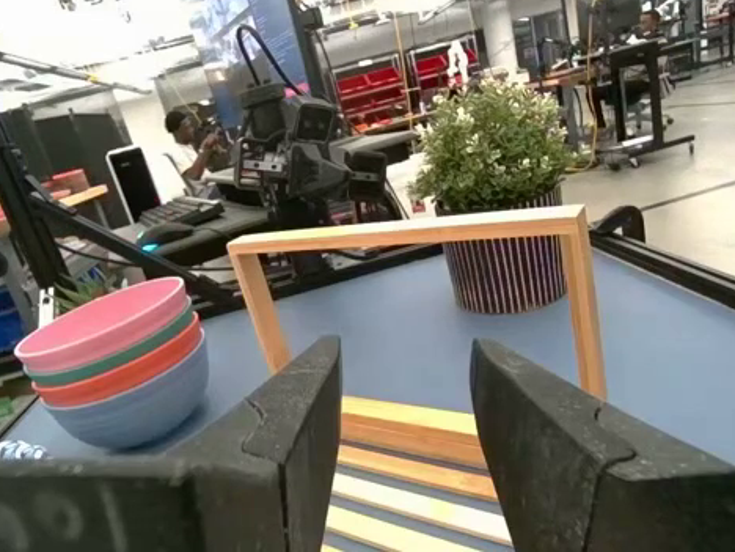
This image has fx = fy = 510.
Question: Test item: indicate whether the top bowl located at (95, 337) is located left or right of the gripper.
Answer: Left.

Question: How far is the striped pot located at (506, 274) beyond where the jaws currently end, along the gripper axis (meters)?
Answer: 0.389 m.

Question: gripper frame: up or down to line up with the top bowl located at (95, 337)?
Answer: Down.

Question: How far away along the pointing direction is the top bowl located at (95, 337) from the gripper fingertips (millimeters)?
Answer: 266 mm.

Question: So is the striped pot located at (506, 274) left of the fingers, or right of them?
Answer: Right.

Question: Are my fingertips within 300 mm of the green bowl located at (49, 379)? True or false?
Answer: False.

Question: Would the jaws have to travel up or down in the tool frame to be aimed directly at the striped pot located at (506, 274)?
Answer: Down.

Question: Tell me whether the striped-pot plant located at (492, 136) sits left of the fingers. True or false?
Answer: False.

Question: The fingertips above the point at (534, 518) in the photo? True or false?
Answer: True.

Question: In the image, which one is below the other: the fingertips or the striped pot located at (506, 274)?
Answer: The fingertips.

